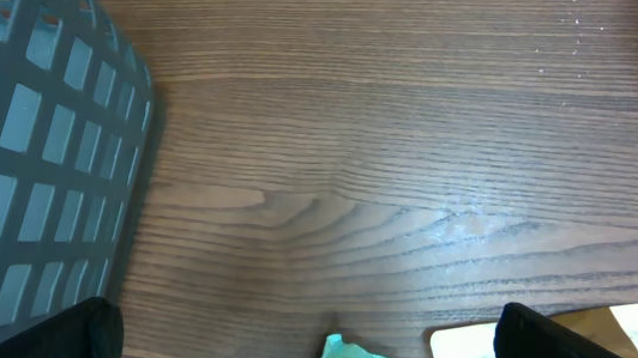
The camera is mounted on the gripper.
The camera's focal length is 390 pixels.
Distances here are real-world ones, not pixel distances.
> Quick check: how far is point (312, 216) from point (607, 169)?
about 19.9 cm
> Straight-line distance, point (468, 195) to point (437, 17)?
about 13.6 cm
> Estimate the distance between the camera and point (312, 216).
about 27.5 cm
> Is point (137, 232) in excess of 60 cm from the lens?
nope
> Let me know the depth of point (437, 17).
about 29.5 cm
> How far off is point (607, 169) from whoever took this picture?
about 26.3 cm
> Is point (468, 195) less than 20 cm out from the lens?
nope
